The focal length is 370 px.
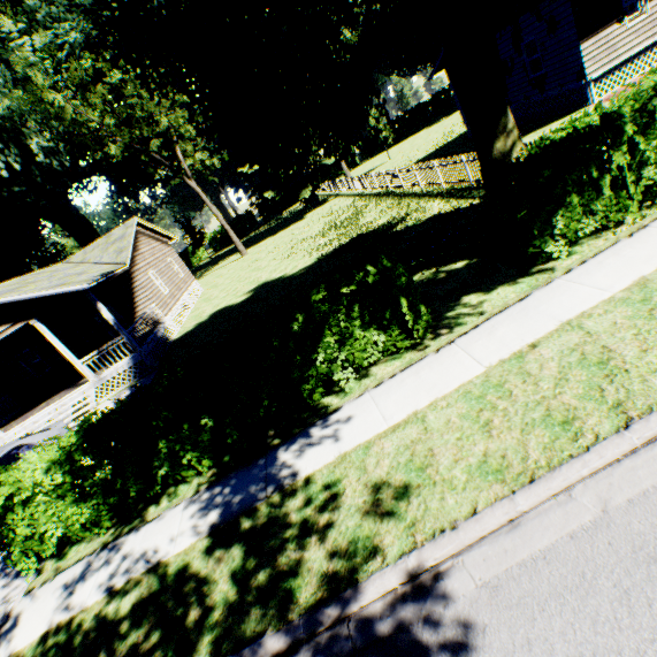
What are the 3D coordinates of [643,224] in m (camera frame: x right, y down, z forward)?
(5.72, -1.88, 6.66)

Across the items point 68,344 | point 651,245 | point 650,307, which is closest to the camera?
point 650,307

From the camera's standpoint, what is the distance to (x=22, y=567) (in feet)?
23.9

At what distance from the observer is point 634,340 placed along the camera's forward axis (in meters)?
4.71

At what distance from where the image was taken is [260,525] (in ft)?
17.7

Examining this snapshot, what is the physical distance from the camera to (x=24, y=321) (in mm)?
15318

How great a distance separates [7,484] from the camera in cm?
695

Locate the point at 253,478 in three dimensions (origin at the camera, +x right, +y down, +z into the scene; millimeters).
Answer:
(-1303, 2609, 6417)

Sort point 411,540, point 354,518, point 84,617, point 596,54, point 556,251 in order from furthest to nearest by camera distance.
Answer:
point 596,54 → point 556,251 → point 84,617 → point 354,518 → point 411,540

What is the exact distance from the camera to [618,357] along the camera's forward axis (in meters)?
4.62

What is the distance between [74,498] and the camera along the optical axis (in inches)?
279

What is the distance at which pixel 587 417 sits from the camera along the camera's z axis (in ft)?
13.7

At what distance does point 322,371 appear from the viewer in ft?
23.2

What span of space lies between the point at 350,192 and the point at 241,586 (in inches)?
1324

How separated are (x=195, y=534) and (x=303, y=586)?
8.45 ft

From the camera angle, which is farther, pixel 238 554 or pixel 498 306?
pixel 498 306

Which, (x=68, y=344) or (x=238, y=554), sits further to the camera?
(x=68, y=344)

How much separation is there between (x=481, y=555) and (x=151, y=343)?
17.6 m

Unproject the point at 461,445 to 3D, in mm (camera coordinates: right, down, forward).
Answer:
(1726, 1513, 4734)

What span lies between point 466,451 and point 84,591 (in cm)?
673

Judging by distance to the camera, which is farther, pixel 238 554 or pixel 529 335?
pixel 529 335

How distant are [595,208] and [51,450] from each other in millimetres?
11534

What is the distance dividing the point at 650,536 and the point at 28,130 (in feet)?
126
